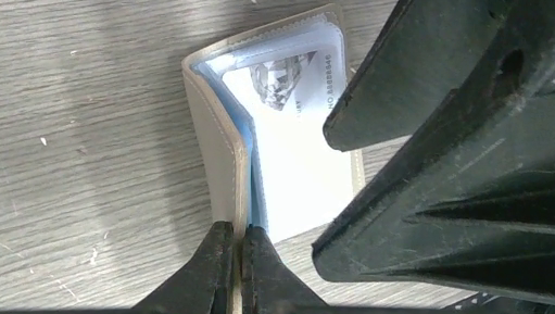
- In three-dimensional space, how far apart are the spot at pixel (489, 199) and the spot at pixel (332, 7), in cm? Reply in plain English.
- I'd say 13.5 cm.
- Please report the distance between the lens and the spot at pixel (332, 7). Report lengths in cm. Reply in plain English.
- Depth: 21.8 cm.
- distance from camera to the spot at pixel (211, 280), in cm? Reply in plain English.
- Its depth is about 9.2 cm.
